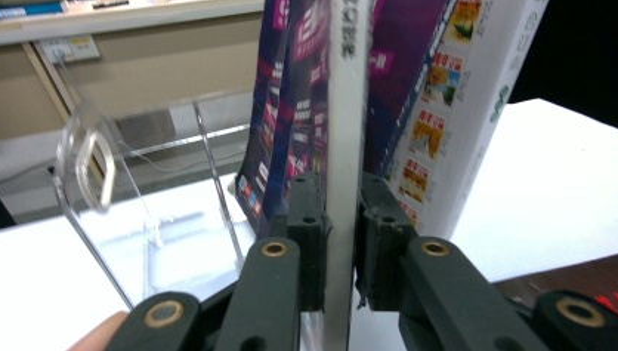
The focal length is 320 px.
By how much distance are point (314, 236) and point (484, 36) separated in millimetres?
155

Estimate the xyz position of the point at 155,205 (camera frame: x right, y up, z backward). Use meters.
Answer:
(-0.178, -0.034, -0.371)

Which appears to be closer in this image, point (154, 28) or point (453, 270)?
point (453, 270)

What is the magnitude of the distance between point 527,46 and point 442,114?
5.4 centimetres

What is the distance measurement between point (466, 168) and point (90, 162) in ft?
0.866

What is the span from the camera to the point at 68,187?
175mm

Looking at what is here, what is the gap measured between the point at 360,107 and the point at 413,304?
0.048 m

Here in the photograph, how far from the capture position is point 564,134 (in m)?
0.438

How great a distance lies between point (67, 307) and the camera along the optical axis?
270mm

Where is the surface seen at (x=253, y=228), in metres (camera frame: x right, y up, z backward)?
(-0.051, -0.049, -0.295)

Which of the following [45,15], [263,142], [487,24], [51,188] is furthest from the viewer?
[51,188]

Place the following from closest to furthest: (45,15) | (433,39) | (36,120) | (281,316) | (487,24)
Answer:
(281,316) < (433,39) < (487,24) < (45,15) < (36,120)

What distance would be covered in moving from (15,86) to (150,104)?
0.462m

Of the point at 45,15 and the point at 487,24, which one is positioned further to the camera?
the point at 45,15

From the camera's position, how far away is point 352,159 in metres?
0.083

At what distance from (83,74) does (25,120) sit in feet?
1.013

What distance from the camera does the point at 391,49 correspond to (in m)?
0.167

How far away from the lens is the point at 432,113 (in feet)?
0.676

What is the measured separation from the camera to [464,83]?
0.599 ft

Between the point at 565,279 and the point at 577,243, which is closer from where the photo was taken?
the point at 565,279

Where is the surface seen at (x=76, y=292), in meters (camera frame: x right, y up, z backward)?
(-0.206, -0.103, -0.281)

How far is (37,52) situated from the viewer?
1.177m

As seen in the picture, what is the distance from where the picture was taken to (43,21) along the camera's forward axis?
3.723 ft
